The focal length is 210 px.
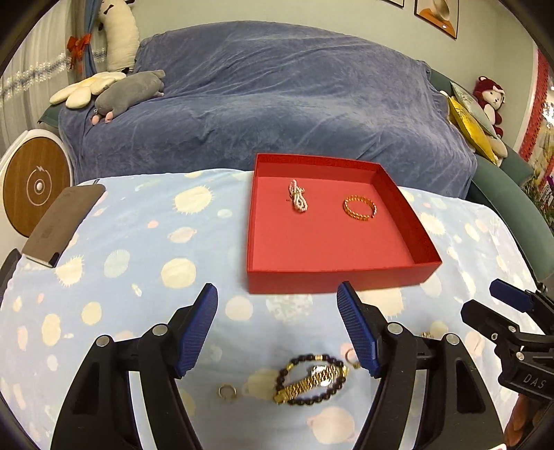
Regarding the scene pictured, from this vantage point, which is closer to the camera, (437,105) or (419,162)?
(419,162)

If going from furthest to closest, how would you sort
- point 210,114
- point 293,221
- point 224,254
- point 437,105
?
point 437,105
point 210,114
point 293,221
point 224,254

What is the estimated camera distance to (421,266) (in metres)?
0.21

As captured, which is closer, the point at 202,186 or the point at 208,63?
the point at 202,186

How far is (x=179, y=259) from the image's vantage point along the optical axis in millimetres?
250

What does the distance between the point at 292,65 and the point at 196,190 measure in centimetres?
99.3

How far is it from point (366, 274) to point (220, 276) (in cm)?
16.4

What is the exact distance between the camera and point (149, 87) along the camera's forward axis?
2.565 ft

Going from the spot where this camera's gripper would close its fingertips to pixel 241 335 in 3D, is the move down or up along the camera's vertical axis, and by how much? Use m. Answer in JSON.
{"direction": "down", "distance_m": 0.068}

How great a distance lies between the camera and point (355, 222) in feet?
1.07

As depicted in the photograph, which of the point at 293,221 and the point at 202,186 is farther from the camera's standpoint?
the point at 202,186

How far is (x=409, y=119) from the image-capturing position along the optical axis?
0.87m

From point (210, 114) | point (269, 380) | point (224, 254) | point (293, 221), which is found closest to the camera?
point (269, 380)

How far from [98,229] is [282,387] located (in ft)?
1.16

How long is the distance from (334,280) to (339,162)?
245mm

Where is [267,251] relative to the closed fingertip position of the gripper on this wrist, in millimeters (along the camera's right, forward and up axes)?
(-13, 143, 11)

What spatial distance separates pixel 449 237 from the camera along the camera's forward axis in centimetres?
32.4

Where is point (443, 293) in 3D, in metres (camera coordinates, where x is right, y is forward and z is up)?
(0.247, 0.241, -0.090)

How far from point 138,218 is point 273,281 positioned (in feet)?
0.80

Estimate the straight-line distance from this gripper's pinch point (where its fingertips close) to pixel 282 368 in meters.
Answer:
0.10

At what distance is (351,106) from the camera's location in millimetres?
867

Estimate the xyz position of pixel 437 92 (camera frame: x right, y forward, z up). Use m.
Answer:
(1.134, 0.958, 0.999)

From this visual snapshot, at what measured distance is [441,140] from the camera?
801 millimetres

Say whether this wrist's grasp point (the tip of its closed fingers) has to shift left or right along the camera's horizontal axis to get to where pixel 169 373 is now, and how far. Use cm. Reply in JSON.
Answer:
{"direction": "left", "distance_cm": 3.5}

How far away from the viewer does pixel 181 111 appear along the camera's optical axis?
2.288 ft

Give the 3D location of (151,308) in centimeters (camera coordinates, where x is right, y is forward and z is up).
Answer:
(-14.2, 20.0, -8.5)

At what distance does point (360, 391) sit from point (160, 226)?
331 millimetres
